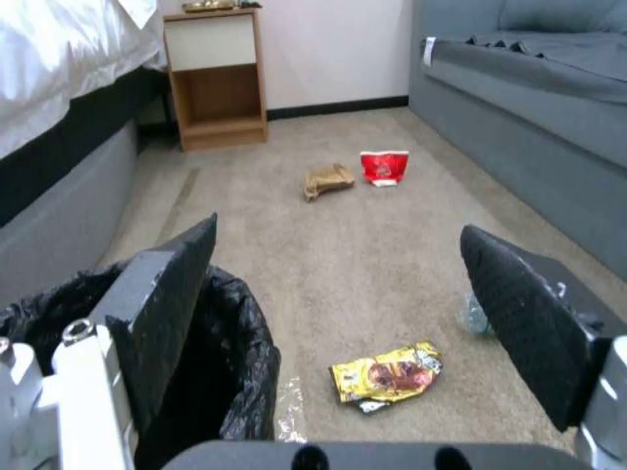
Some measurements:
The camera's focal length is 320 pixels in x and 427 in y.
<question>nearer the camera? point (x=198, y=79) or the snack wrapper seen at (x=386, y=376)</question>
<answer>snack wrapper seen at (x=386, y=376)</answer>
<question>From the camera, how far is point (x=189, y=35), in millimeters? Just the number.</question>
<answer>1329</answer>
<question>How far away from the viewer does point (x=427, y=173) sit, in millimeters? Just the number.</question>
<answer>1169</answer>
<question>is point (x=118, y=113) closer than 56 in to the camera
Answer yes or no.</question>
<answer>yes</answer>
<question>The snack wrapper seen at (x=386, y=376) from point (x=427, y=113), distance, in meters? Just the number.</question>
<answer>1.303</answer>
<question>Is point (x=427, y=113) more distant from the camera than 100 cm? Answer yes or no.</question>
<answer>yes</answer>
